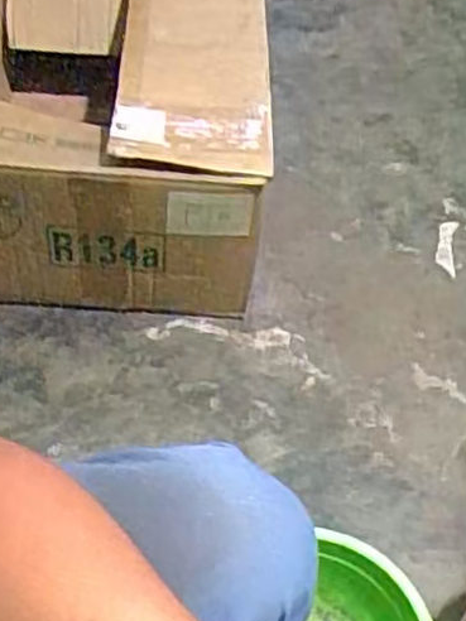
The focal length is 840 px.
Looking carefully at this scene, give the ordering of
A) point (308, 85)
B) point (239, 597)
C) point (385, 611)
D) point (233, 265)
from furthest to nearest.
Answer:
1. point (308, 85)
2. point (233, 265)
3. point (385, 611)
4. point (239, 597)

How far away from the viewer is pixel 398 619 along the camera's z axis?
76.5 centimetres

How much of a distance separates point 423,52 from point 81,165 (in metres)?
0.92

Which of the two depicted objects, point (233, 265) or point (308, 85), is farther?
point (308, 85)

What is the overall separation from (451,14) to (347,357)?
794 mm

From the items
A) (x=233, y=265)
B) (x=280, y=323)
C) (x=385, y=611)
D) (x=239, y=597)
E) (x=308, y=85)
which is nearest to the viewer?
(x=239, y=597)

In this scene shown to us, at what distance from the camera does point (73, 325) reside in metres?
1.01

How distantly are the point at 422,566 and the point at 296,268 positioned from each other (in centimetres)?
43.4

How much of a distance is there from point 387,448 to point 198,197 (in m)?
0.35

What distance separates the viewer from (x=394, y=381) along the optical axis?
3.344ft

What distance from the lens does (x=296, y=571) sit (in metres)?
0.40

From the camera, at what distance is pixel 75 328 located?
101.4cm

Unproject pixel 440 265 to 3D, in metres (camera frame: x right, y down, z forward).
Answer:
(0.278, -0.057, 1.163)

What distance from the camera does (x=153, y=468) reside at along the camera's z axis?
411mm

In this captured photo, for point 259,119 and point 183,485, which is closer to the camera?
point 183,485

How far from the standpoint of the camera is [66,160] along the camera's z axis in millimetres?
875

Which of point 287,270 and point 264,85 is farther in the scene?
point 287,270

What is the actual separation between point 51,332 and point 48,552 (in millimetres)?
699

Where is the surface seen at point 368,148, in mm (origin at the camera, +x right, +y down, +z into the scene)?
(201, -239, 1314)

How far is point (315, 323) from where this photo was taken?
3.494ft

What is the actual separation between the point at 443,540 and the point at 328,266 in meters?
0.41

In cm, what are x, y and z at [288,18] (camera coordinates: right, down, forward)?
(9.0, -47.7, 147.1)

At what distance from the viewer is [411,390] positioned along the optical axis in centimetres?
101.4
